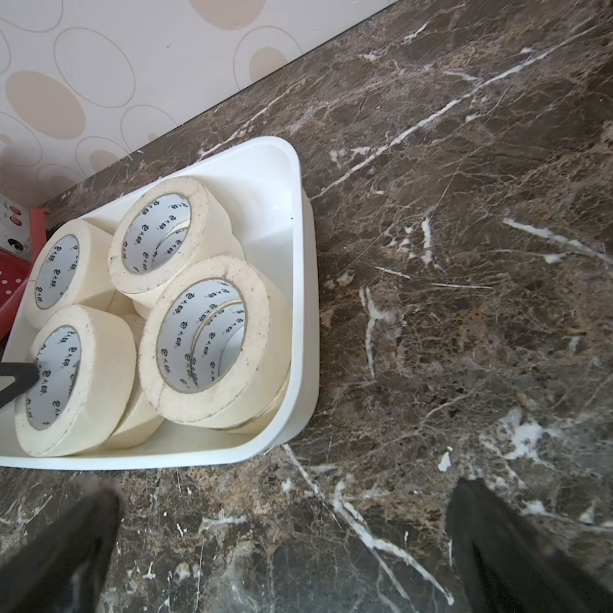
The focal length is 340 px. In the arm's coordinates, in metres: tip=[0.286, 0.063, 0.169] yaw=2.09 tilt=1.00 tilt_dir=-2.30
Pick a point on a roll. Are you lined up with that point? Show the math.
Roll: at (213, 358)
Where the gripper would land if lowered straight down: (397, 493)
Error right in the picture ≈ -0.146 m
Error up in the picture ≈ 0.099 m
Picture right, in the arm's axes = (cos(yaw), sin(yaw)) = (cos(2.09), sin(2.09)) = (-0.496, 0.868)
Picture up, in the arm's axes = (-sin(yaw), cos(yaw)) = (-0.868, -0.496)
Move = error right * picture right + error up * picture up = -0.146 * (-0.496, 0.868) + 0.099 * (-0.868, -0.496) = (-0.014, -0.176) m
Target = tip + move = (0.286, 0.063) + (-0.014, -0.176) = (0.272, -0.113) m
Distance to move = sqrt((-0.014)^2 + (-0.176)^2) = 0.177 m
Lined up (within 0.02 m)? 0.177 >= 0.02, so no
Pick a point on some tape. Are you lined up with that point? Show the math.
Tape: at (162, 233)
Where the gripper would land if lowered straight down: (397, 493)
Error right in the picture ≈ -0.202 m
Error up in the picture ≈ 0.223 m
Picture right, in the arm's axes = (cos(yaw), sin(yaw)) = (cos(2.09), sin(2.09)) = (-0.496, 0.868)
Picture up, in the arm's axes = (-sin(yaw), cos(yaw)) = (-0.868, -0.496)
Move = error right * picture right + error up * picture up = -0.202 * (-0.496, 0.868) + 0.223 * (-0.868, -0.496) = (-0.093, -0.286) m
Target = tip + move = (0.286, 0.063) + (-0.093, -0.286) = (0.193, -0.223) m
Distance to move = sqrt((-0.093)^2 + (-0.286)^2) = 0.301 m
Lined up (within 0.02 m)? 0.301 >= 0.02, so no
